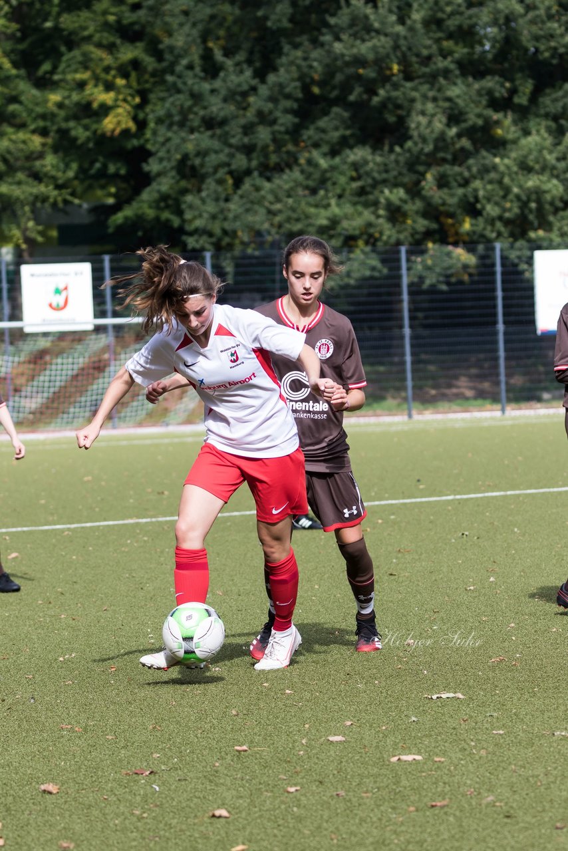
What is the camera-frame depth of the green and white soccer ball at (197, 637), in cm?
992.2
